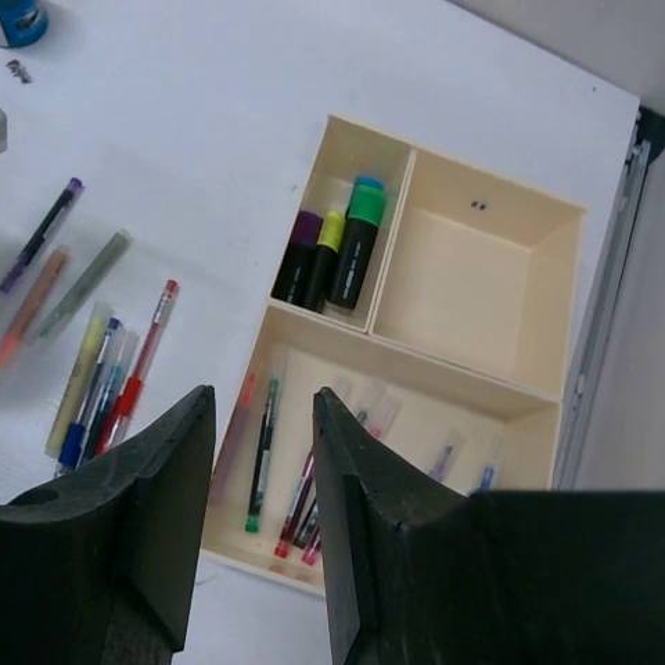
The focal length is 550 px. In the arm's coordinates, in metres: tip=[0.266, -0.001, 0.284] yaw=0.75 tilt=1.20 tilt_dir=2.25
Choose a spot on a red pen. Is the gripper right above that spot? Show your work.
Red pen: at (144, 360)
Where the gripper would land: (218, 467)
Error right in the image: about -0.059 m
Error up in the image: about 0.078 m
Image right, in the arm's axes = (cos(yaw), sin(yaw)) = (cos(0.75), sin(0.75)) = (0.732, 0.682)
Image up, in the arm's axes = (-sin(yaw), cos(yaw)) = (-0.682, 0.732)
Move = error right * image right + error up * image up = -0.059 * (0.732, 0.682) + 0.078 * (-0.682, 0.732) = (-0.096, 0.017) m
New position = tip + move = (0.266, -0.001) + (-0.096, 0.017) = (0.170, 0.016) m
Length of the move = sqrt((-0.096)^2 + 0.017^2) = 0.097 m
Lined up (within 0.02 m)? 0.097 >= 0.02, so no
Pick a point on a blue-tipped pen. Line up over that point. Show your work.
Blue-tipped pen: at (99, 409)
Where the gripper would land: (218, 467)
Error right in the image: about -0.088 m
Error up in the image: about 0.040 m
Image right, in the arm's axes = (cos(yaw), sin(yaw)) = (cos(0.75), sin(0.75)) = (0.732, 0.682)
Image up, in the arm's axes = (-sin(yaw), cos(yaw)) = (-0.682, 0.732)
Move = error right * image right + error up * image up = -0.088 * (0.732, 0.682) + 0.040 * (-0.682, 0.732) = (-0.092, -0.031) m
New position = tip + move = (0.266, -0.001) + (-0.092, -0.031) = (0.174, -0.032) m
Length of the move = sqrt((-0.092)^2 + (-0.031)^2) = 0.097 m
Lined up before moving (within 0.02 m)? 0.097 >= 0.02, so no
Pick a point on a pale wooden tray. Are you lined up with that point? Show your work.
Pale wooden tray: at (480, 277)
Where the gripper would land: (218, 467)
Error right in the image: about 0.225 m
Error up in the image: about 0.167 m
Image right, in the arm's axes = (cos(yaw), sin(yaw)) = (cos(0.75), sin(0.75)) = (0.732, 0.682)
Image up, in the arm's axes = (-sin(yaw), cos(yaw)) = (-0.682, 0.732)
Move = error right * image right + error up * image up = 0.225 * (0.732, 0.682) + 0.167 * (-0.682, 0.732) = (0.051, 0.276) m
New position = tip + move = (0.266, -0.001) + (0.051, 0.276) = (0.317, 0.275) m
Length of the move = sqrt(0.051^2 + 0.276^2) = 0.281 m
Lined up (within 0.02 m)? 0.281 >= 0.02, so no
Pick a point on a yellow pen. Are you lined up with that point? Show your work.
Yellow pen: at (81, 381)
Where the gripper would land: (218, 467)
Error right in the image: about -0.104 m
Error up in the image: about 0.060 m
Image right, in the arm's axes = (cos(yaw), sin(yaw)) = (cos(0.75), sin(0.75)) = (0.732, 0.682)
Image up, in the arm's axes = (-sin(yaw), cos(yaw)) = (-0.682, 0.732)
Move = error right * image right + error up * image up = -0.104 * (0.732, 0.682) + 0.060 * (-0.682, 0.732) = (-0.117, -0.027) m
New position = tip + move = (0.266, -0.001) + (-0.117, -0.027) = (0.149, -0.028) m
Length of the move = sqrt((-0.117)^2 + (-0.027)^2) = 0.120 m
Lined up (within 0.02 m)? 0.120 >= 0.02, so no
